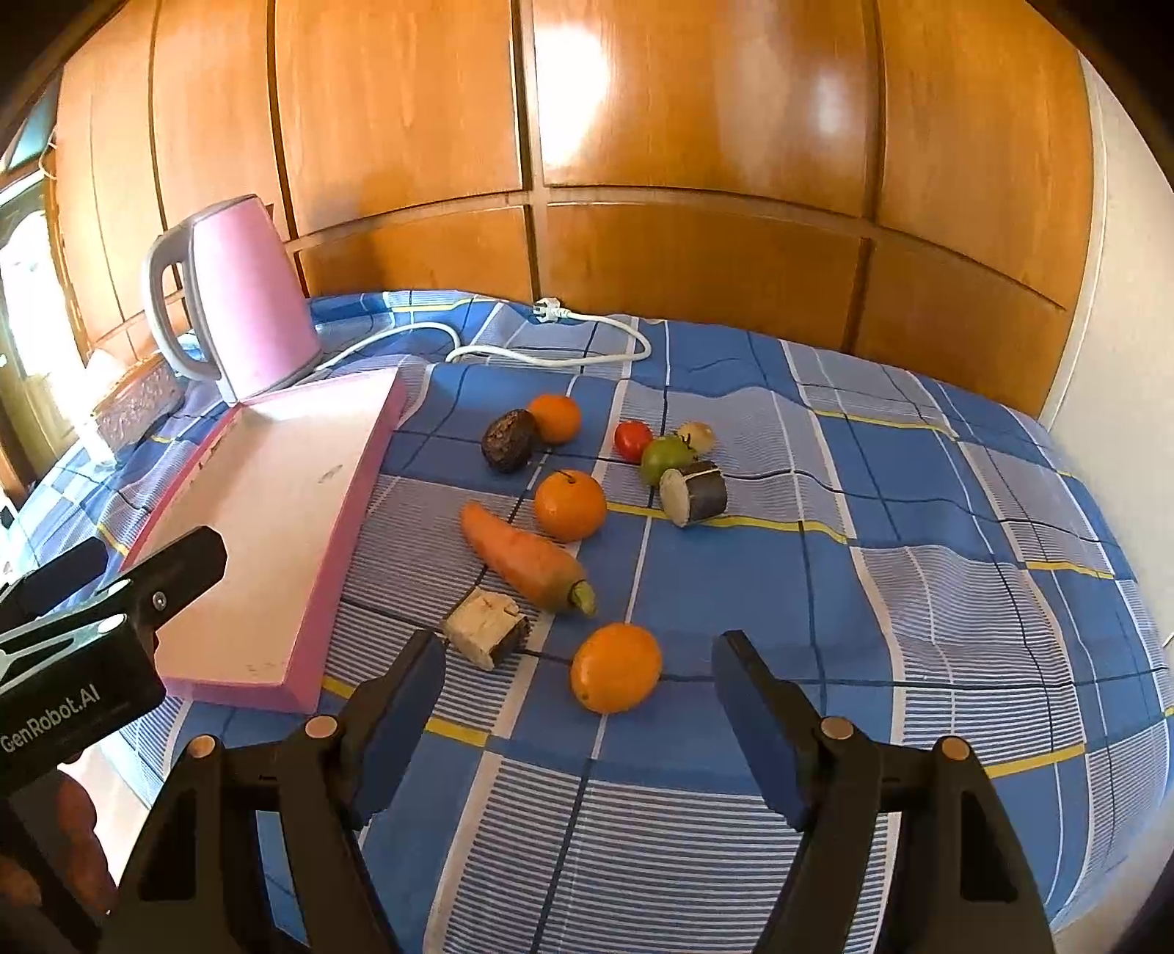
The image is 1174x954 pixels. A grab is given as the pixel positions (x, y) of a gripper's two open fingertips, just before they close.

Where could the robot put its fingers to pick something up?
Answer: [[569, 642], [666, 715]]

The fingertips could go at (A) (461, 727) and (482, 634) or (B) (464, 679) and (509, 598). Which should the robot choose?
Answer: B

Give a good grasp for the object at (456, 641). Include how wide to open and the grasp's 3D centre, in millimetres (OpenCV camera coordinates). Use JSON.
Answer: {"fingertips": [[462, 586], [547, 671]], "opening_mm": 62, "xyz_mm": [-34, 51, 196]}

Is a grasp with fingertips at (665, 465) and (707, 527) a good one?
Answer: No

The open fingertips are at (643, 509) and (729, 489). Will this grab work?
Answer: Yes

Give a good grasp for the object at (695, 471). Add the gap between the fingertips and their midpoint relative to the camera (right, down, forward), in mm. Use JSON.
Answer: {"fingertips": [[639, 492], [743, 512]], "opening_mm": 62, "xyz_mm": [67, -5, 255]}

